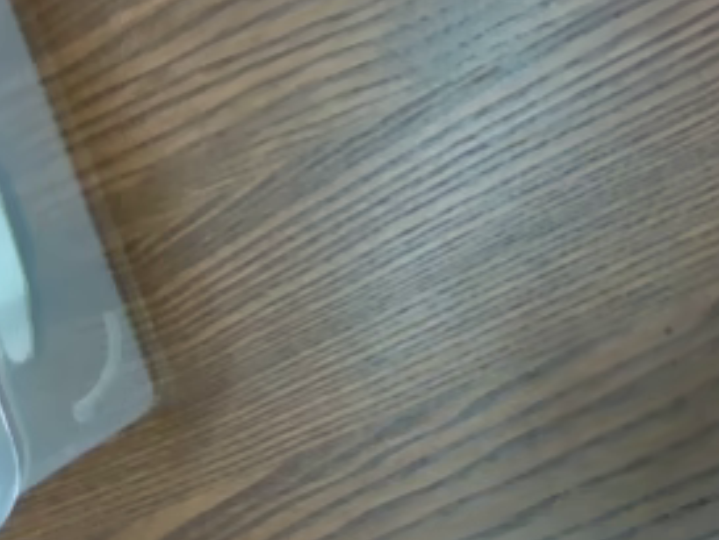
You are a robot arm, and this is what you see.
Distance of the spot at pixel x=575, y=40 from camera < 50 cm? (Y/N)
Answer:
Y.
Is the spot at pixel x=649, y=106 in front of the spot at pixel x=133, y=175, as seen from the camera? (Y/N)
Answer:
Y.
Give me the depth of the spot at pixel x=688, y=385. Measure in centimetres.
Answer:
~25.5 cm.
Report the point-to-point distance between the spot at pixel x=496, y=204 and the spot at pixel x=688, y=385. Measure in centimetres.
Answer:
~8.0 cm.
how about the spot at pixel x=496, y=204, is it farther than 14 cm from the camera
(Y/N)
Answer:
Y.
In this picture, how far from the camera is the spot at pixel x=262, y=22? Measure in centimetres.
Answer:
~28.3 cm.
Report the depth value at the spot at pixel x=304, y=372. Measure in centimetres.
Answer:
~28.7 cm.
